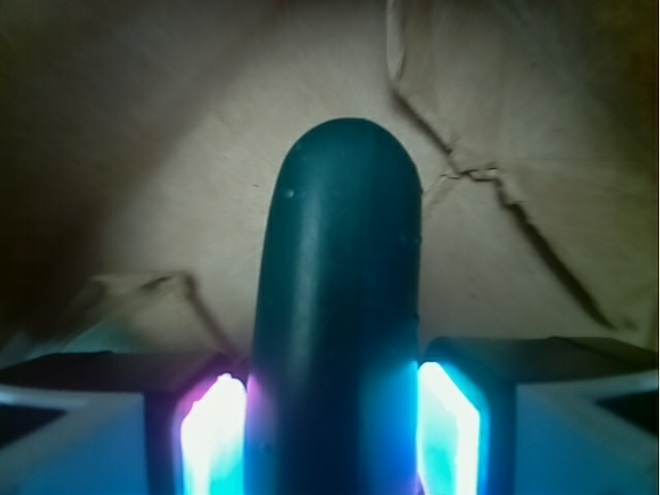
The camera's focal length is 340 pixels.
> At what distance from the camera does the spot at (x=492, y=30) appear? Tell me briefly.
About 4.3 inches from the camera.
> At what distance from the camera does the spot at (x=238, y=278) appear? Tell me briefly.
About 4.6 inches from the camera.
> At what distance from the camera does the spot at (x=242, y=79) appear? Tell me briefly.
About 4.5 inches from the camera.
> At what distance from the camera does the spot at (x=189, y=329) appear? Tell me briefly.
About 4.4 inches from the camera.
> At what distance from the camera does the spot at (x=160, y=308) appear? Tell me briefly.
About 4.4 inches from the camera.
